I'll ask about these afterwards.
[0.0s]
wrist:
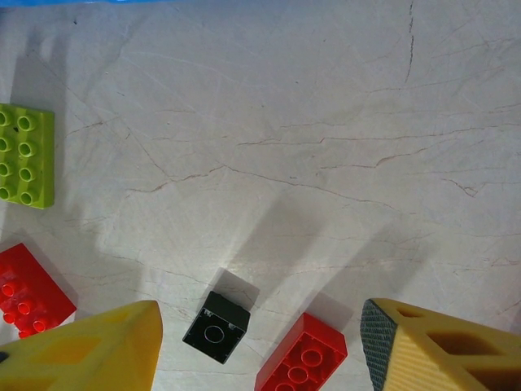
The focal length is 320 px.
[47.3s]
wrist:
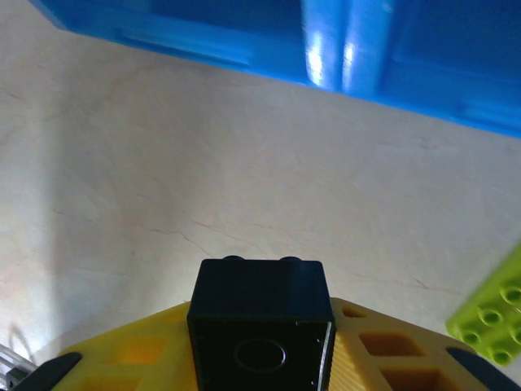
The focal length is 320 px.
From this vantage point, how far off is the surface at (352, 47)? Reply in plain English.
The surface at (352, 47) sits 98 mm from the camera.
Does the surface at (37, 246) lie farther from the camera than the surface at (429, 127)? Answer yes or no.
yes
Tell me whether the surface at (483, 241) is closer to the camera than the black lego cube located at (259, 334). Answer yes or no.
no
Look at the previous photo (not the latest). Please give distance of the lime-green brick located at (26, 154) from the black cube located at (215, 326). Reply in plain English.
Straight-line distance, the lime-green brick located at (26, 154) to the black cube located at (215, 326): 160 mm.
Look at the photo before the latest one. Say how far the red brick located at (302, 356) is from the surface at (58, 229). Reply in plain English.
Between the red brick located at (302, 356) and the surface at (58, 229), the distance is 187 mm.
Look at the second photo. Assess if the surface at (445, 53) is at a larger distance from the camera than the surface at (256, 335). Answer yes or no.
yes
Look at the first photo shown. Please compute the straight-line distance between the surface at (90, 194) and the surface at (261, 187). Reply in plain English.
Taking depth into account, the surface at (90, 194) and the surface at (261, 187) are 116 mm apart.
